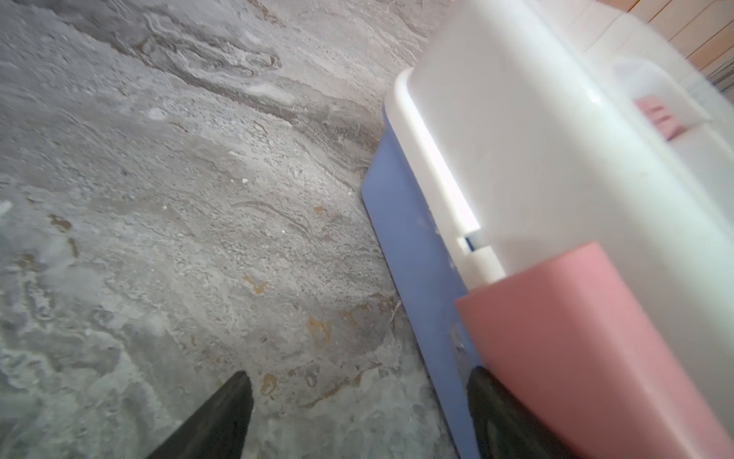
Determine the distance from the point at (561, 266) to the point at (307, 205).
A. 29.1 cm
B. 7.3 cm
C. 3.6 cm
D. 14.5 cm

D. 14.5 cm

the depth at the point at (561, 266)?
A. 2.2 cm
B. 3.7 cm
C. 6.1 cm
D. 10.1 cm

C. 6.1 cm

depth of the point at (370, 30)
A. 30.0 cm
B. 14.0 cm

A. 30.0 cm

Is the point at (140, 240) more distant from the camera than 8.2 cm?
A. Yes
B. No

A. Yes

Is the point at (85, 144) more distant from the camera than 30 cm?
A. No
B. Yes

A. No

